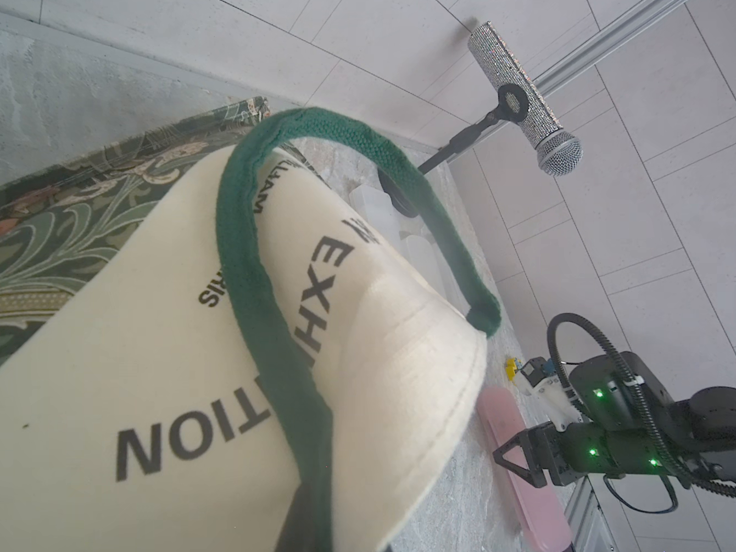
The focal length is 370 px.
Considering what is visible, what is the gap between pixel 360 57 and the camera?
0.522 metres

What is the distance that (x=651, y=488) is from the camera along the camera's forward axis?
2.484ft

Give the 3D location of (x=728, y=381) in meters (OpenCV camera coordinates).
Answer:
(0.605, 0.168, 0.682)

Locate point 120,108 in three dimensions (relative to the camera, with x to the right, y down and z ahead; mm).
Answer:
(-227, -142, 318)

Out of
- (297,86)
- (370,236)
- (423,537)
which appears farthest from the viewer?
(297,86)

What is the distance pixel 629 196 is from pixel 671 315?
0.706 feet

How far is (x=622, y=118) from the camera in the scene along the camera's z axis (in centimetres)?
72.8

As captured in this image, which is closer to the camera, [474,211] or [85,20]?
[85,20]

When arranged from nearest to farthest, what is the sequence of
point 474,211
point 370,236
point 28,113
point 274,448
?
point 274,448, point 370,236, point 28,113, point 474,211

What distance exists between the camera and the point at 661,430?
0.416 m

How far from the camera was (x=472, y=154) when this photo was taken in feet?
2.963

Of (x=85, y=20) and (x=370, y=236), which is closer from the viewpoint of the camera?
(x=370, y=236)

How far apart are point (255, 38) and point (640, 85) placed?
67.5cm

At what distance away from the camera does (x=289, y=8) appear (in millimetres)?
410

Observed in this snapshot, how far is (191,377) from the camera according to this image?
0.363ft

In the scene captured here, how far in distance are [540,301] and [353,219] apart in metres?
0.821

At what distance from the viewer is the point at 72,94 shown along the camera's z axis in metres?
0.290

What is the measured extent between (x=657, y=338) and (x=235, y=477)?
0.853 metres

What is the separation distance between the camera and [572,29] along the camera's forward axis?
67.4 centimetres

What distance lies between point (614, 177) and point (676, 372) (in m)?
0.353

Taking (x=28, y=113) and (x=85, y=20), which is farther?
(x=85, y=20)

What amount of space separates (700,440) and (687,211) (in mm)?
444

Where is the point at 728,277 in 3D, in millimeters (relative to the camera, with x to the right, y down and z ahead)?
(589, 3, 669)
